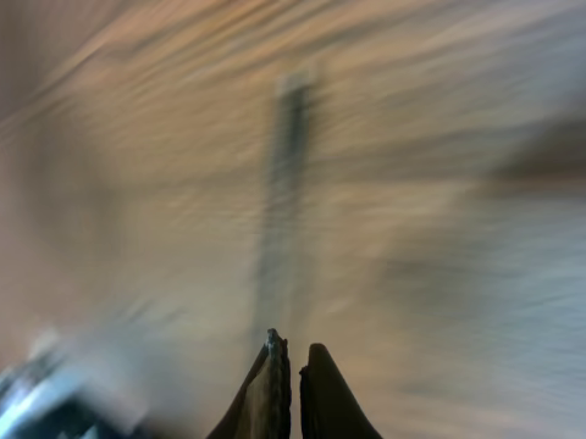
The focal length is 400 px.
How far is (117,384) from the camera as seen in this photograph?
0.452 m

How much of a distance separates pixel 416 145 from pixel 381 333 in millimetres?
73

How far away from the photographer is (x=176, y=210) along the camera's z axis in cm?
20.5

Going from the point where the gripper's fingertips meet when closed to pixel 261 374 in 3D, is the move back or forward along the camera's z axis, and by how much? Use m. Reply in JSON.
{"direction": "back", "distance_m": 0.021}

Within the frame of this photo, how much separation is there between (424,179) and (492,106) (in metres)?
0.026

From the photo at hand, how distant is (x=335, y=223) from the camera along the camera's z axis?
0.453ft

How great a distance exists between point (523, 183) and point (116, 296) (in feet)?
1.025

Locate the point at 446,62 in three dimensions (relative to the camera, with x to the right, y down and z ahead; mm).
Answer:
(37, -38, 93)

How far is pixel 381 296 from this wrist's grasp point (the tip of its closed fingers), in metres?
0.052

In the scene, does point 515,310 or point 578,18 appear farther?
point 515,310

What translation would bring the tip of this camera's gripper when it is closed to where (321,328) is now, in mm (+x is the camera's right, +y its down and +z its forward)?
(9, 12, 72)

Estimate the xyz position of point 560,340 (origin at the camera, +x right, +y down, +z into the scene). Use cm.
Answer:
(7.1, 3.2, 10.2)

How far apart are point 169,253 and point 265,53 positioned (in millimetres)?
141

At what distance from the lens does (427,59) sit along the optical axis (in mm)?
96

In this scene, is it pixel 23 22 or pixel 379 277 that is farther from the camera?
pixel 23 22

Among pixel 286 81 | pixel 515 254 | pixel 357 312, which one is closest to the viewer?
pixel 515 254

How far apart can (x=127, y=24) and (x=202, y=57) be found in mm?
48

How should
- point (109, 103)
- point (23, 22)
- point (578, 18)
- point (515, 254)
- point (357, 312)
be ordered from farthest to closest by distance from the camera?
point (23, 22) > point (109, 103) > point (357, 312) > point (515, 254) > point (578, 18)

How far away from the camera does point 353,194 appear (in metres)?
0.128

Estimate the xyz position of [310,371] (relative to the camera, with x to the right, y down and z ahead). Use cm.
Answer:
(0.3, 2.9, 7.6)

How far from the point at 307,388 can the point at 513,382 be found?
0.266ft

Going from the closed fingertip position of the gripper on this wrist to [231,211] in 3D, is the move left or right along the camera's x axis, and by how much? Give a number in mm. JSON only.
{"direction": "left", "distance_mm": 30}

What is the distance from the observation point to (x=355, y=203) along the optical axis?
128 millimetres

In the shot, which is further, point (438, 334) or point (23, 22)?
point (23, 22)

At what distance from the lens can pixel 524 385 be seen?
11.5 centimetres

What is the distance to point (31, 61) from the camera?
247 mm

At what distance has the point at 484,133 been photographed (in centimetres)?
9.4
